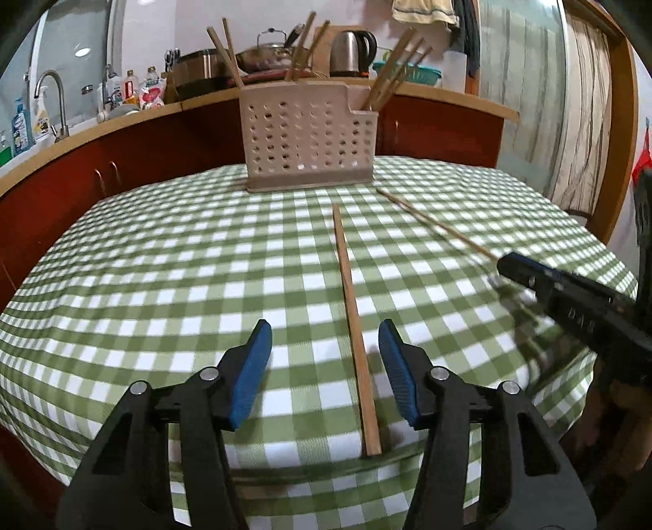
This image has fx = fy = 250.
Estimate depth: point column 283, row 405.
a. 10.7 cm
b. 6.8 cm
a

From the viewpoint of this shot, is point column 525, row 153 under 50 cm away?
a. No
b. Yes
a

Give me the range from the camera to point column 361, row 467.
a. 3.7 cm
b. 8.2 cm
c. 1.7 cm
d. 0.8 cm
b

What depth would a depth sensor at the camera report for point column 502, row 385?
a. 3.9 cm
b. 6.3 cm
b

Tell me how far into the scene point column 254, row 310 sits, measured from the camera.
a. 15.9 cm
b. 7.4 cm
c. 72.5 cm
d. 33.9 cm
a

